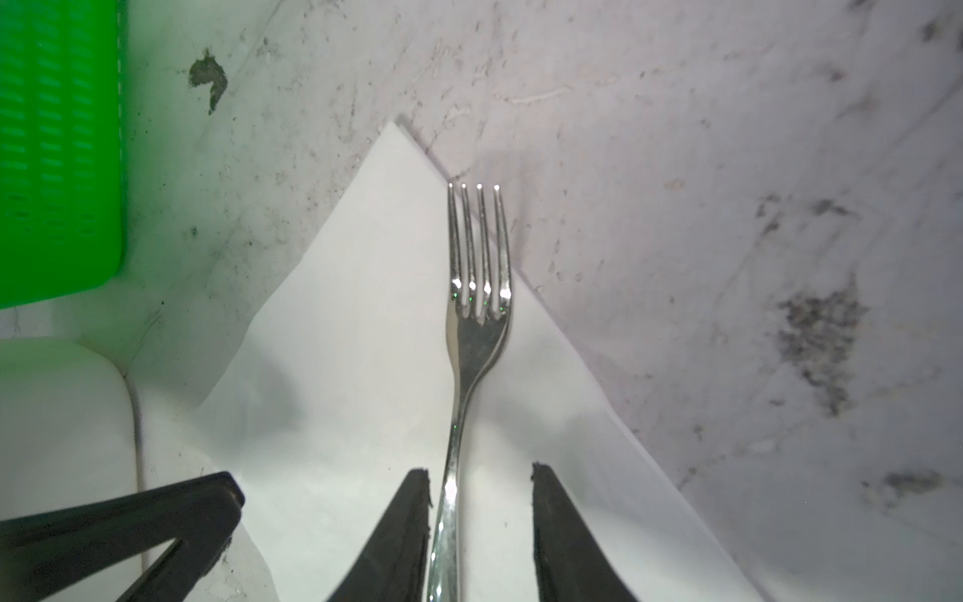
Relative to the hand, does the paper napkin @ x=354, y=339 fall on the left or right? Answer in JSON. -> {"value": "left"}
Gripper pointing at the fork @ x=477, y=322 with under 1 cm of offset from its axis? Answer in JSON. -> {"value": false}
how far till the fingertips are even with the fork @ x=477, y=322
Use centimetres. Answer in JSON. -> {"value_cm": 3.5}
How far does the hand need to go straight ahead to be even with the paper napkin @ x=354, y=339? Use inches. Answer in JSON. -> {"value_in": 2.1}
